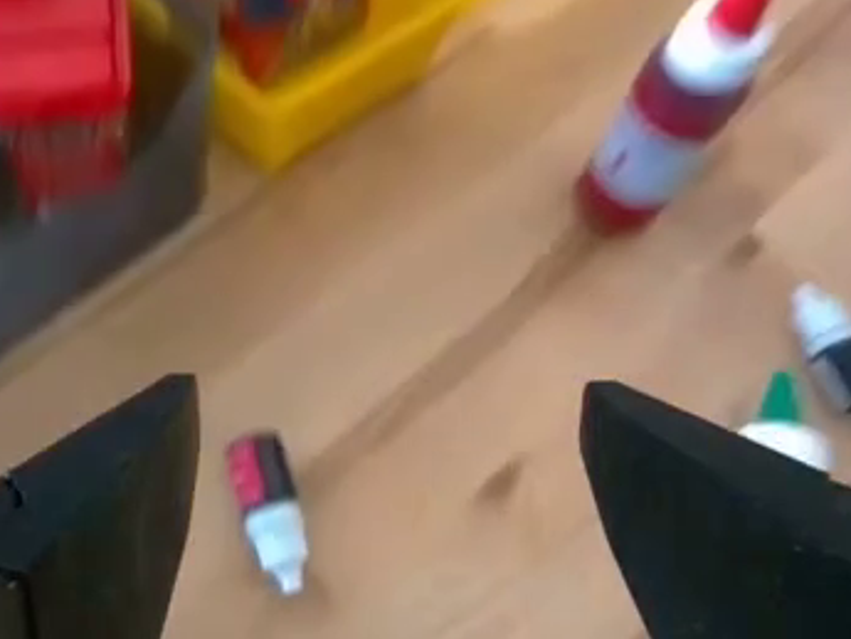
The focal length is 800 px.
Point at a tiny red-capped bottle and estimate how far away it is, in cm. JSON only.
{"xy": [262, 507], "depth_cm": 24.6}
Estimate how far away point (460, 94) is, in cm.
35.1
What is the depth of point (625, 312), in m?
0.30
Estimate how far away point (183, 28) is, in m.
0.27
